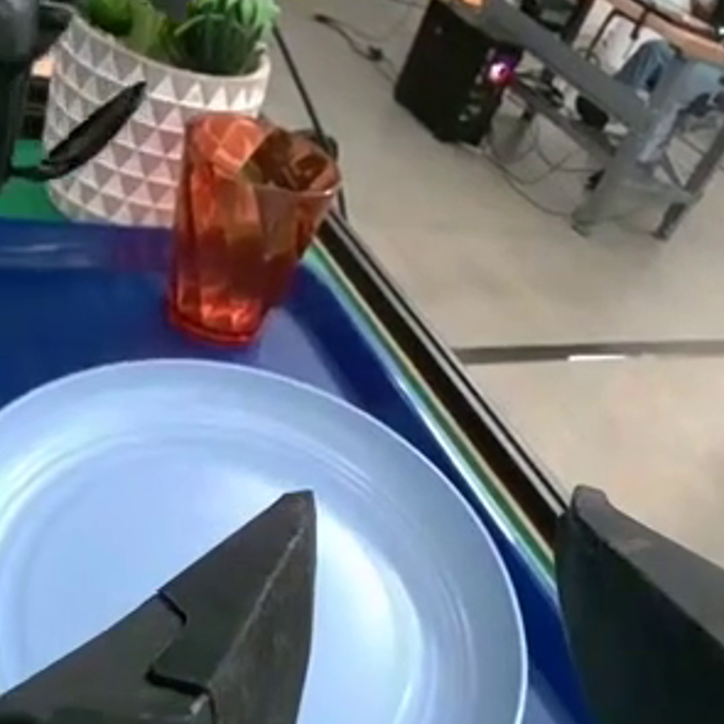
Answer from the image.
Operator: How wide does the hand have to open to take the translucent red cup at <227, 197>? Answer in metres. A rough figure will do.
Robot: approx. 0.08 metres
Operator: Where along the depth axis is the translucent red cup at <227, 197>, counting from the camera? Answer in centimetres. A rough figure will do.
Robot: approx. 43 centimetres
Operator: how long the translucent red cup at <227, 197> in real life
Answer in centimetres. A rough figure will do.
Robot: approx. 13 centimetres
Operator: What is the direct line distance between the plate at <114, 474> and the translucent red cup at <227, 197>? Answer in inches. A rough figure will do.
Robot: approx. 6 inches
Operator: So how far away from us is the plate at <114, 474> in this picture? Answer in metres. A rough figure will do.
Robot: approx. 0.37 metres
